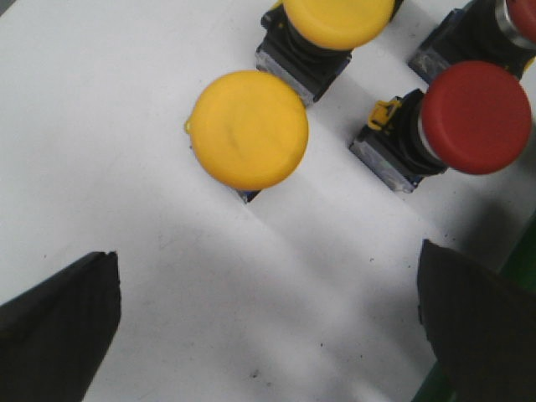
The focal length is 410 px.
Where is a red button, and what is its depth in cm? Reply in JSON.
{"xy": [475, 113], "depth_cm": 13.8}
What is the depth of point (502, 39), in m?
0.160
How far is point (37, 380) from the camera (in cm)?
6.7
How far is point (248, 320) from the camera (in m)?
0.197
